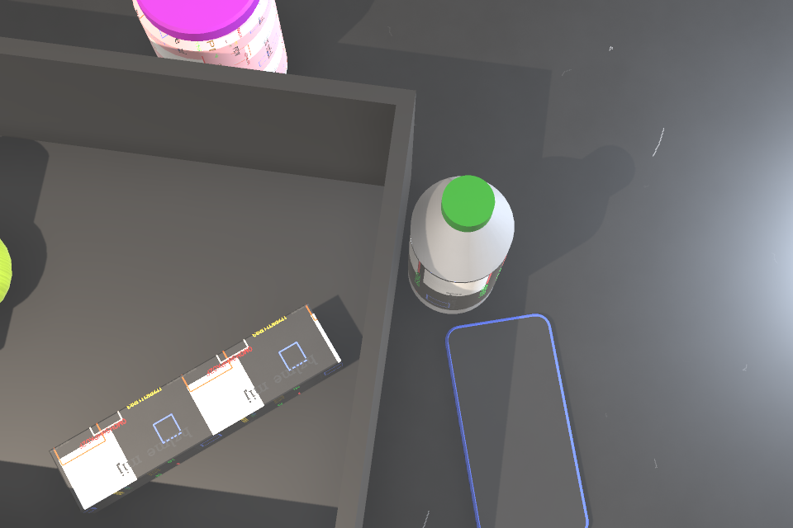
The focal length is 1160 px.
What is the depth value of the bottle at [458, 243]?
about 678 millimetres
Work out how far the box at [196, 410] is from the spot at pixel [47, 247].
about 172 millimetres
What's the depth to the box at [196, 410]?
about 763 millimetres
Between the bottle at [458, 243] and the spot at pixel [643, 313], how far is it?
about 205 millimetres
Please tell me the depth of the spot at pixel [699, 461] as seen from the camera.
about 799 millimetres
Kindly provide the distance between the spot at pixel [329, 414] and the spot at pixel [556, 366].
about 161 millimetres
